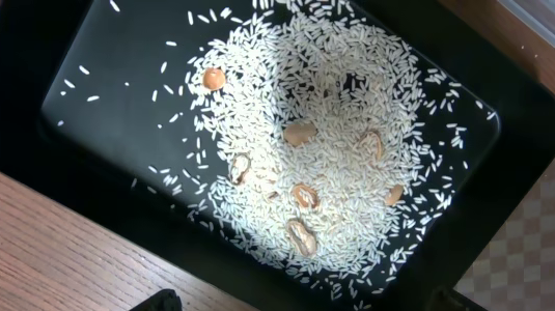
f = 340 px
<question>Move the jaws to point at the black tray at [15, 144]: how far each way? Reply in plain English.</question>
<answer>Needs 0.155 metres left and 0.013 metres up to point at the black tray at [15, 144].</answer>
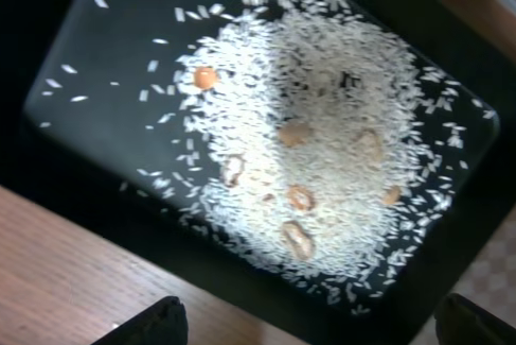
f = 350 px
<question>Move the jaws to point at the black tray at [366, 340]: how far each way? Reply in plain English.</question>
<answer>Needs 0.038 metres right and 0.113 metres down to point at the black tray at [366, 340].</answer>
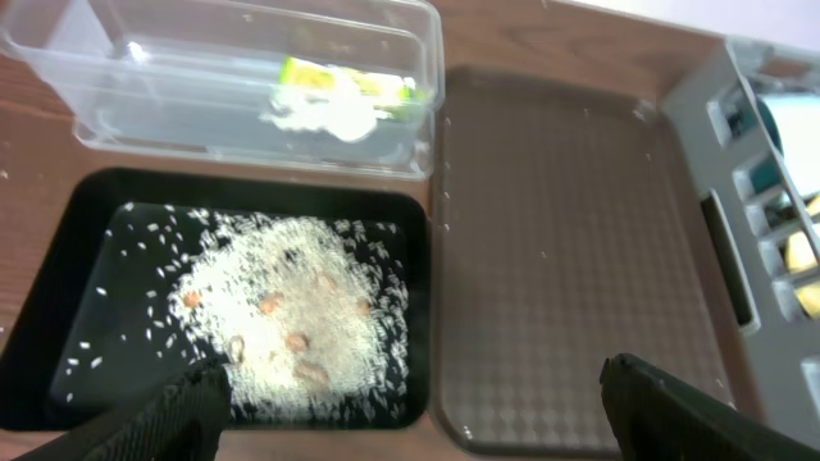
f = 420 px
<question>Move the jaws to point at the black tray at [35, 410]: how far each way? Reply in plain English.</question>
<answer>Needs 0.245 metres left and 0.150 metres down to point at the black tray at [35, 410].</answer>
